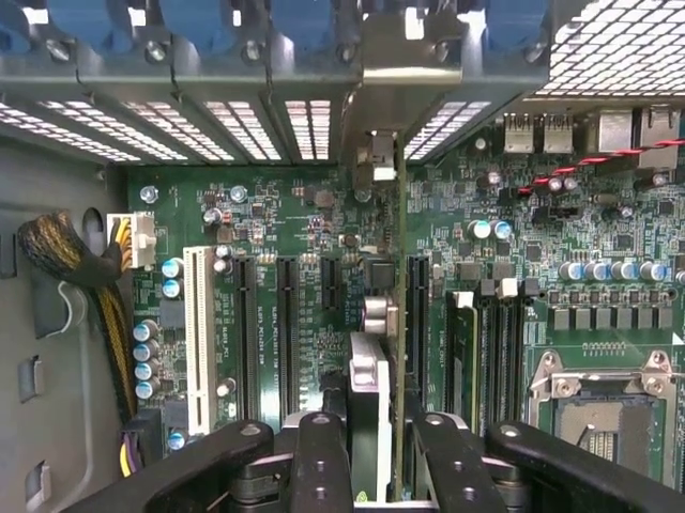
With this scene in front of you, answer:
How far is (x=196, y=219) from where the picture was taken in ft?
0.66

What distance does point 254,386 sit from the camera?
0.20m

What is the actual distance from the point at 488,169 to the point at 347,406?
13.3cm

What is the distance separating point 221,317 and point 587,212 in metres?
0.19

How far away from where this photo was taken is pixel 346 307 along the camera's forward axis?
204 millimetres

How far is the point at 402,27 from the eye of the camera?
8.9cm

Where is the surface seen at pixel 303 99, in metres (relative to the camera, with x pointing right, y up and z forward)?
(-0.009, 0.040, 0.104)

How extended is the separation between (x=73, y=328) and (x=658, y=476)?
11.25 inches

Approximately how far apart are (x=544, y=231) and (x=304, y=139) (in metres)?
0.13

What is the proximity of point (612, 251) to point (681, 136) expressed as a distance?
0.06 metres

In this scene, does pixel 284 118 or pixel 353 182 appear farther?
pixel 353 182

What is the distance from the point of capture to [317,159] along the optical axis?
18.6cm

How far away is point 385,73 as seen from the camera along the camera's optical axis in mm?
91

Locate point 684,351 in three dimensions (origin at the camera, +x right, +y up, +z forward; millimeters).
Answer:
(174, -45, 211)

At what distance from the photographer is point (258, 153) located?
173mm

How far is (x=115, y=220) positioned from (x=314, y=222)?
86 millimetres

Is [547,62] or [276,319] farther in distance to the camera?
[276,319]

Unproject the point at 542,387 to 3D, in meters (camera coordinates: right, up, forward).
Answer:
(0.100, -0.063, 0.208)

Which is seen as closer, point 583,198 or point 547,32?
point 547,32

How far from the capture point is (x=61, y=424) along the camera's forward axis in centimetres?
15.9

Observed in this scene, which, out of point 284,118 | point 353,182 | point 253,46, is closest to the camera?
point 253,46

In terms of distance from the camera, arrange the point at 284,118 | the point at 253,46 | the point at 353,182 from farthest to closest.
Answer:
1. the point at 353,182
2. the point at 284,118
3. the point at 253,46

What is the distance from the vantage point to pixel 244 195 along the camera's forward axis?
199 millimetres
